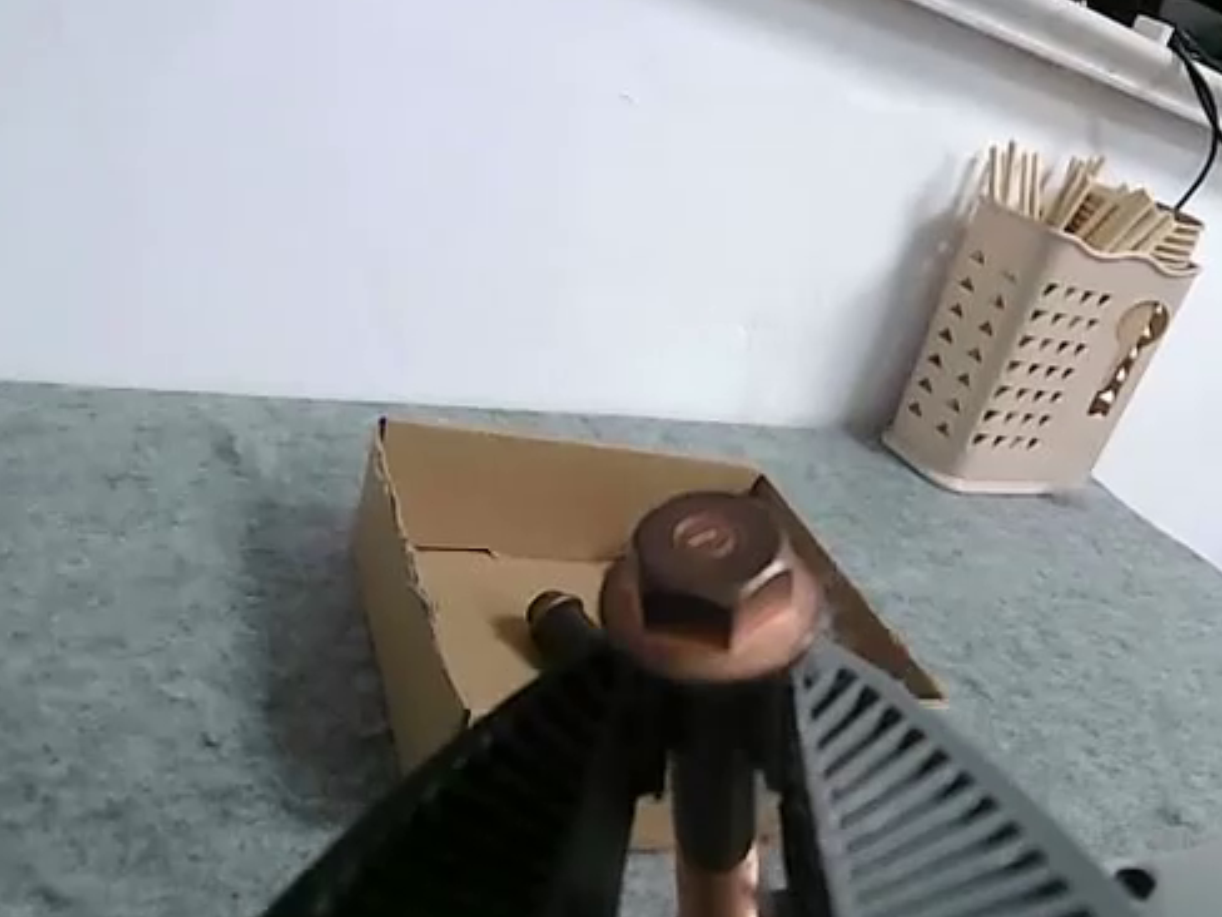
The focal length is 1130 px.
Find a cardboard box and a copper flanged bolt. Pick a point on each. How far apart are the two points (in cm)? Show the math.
Cardboard box: at (479, 519), depth: about 41.9 cm
Copper flanged bolt: at (707, 600), depth: about 9.6 cm
Gap across the image: about 9.6 cm
Depth gap = 41.9 - 9.6 = 32.3 cm
Straight-line distance = sqrt(gap across the image^2 + depth gap^2) = sqrt(9.6^2 + 32.3^2) = 33.7 cm
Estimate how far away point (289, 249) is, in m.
0.468
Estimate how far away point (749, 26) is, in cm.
54.0
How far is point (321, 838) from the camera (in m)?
0.285
